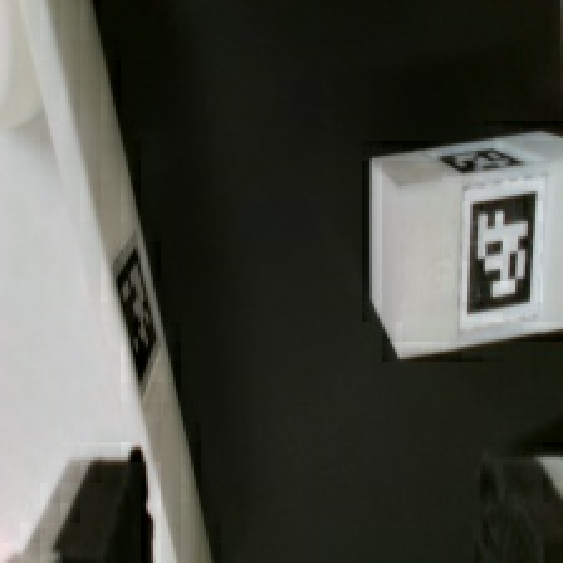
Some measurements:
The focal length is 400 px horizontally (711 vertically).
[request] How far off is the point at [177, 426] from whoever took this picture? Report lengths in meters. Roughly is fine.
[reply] 0.15 m
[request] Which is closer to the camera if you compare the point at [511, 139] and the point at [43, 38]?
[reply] The point at [43, 38]
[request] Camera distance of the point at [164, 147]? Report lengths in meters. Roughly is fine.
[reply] 0.13 m
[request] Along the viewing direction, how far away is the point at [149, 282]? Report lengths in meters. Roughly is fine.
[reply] 0.14 m
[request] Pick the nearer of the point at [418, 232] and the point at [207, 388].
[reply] The point at [418, 232]
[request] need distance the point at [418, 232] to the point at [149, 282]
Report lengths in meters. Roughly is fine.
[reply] 0.09 m
